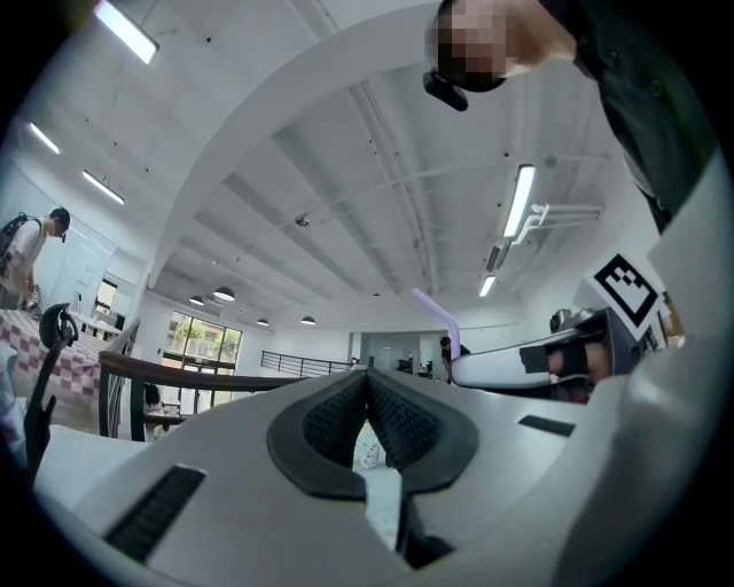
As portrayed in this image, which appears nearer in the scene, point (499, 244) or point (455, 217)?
point (499, 244)

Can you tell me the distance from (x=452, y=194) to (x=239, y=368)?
8.010 metres

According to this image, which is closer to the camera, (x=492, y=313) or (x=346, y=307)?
(x=492, y=313)

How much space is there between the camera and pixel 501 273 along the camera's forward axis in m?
3.563

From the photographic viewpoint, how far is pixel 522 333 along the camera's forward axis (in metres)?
3.905

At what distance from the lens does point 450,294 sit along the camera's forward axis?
5108mm

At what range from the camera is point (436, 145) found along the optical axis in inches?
61.21

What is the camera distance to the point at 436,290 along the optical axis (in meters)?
5.059

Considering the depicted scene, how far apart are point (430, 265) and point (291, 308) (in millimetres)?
5561

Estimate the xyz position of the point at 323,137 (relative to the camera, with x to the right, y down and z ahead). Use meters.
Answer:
(-0.501, -1.826, 1.632)

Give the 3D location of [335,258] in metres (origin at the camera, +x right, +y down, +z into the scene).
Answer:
(-0.767, -0.772, 4.262)

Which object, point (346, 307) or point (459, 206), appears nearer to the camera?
point (459, 206)

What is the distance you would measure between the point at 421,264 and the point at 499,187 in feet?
7.135

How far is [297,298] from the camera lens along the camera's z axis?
20.558ft

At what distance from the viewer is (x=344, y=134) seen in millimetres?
1601

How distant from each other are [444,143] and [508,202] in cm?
145.4

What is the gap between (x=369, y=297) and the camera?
19.734 ft
